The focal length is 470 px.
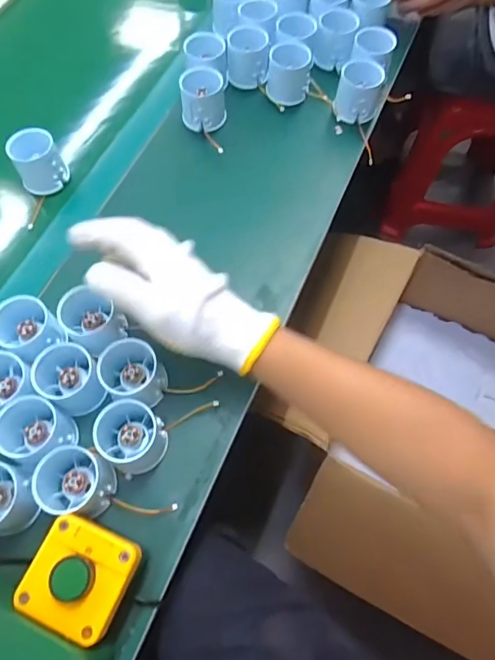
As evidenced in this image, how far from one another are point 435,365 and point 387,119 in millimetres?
824

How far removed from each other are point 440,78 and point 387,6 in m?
0.541

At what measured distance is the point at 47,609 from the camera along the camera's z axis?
32.0 cm

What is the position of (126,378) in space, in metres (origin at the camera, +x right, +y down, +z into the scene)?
(-0.108, 0.043, 0.417)

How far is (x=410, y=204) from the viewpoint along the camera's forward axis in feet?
4.450

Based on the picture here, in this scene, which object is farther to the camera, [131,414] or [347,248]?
[347,248]

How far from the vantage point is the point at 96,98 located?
1434mm

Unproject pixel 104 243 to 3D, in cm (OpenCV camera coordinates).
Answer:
(-11.6, -7.0, 37.9)

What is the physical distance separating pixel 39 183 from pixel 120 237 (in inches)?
9.30

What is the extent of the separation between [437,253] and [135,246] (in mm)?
650

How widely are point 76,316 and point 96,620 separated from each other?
25.5 centimetres

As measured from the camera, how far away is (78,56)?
1329mm

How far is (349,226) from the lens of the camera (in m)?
1.510

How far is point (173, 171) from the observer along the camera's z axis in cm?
62.0

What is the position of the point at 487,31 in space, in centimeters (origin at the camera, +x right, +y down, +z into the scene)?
(48.6, -60.5, 94.4)

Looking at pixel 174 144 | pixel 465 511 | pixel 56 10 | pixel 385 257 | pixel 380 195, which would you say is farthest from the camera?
pixel 380 195

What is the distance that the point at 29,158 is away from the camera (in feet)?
1.757

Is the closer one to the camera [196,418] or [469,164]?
[196,418]

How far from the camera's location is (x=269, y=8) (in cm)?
61.7

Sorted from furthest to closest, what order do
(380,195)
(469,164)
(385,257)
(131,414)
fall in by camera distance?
(469,164) > (380,195) > (385,257) > (131,414)

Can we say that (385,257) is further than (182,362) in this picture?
Yes

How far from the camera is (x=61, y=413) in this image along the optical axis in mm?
411

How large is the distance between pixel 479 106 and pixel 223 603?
1220mm
